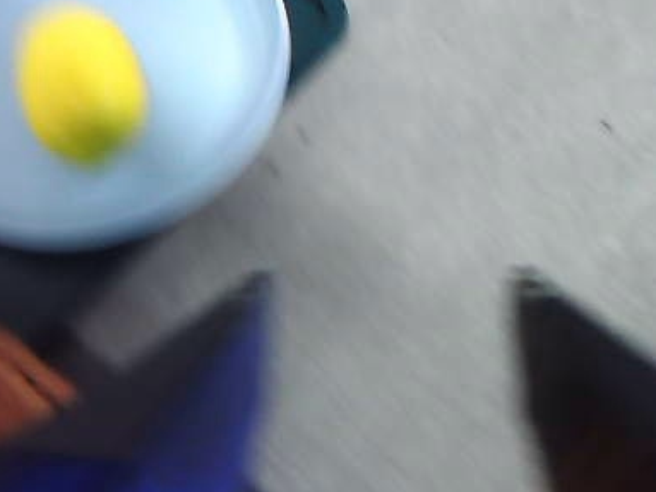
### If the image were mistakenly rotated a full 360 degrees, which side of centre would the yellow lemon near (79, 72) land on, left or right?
left

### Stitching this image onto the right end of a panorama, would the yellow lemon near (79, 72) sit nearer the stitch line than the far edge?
yes

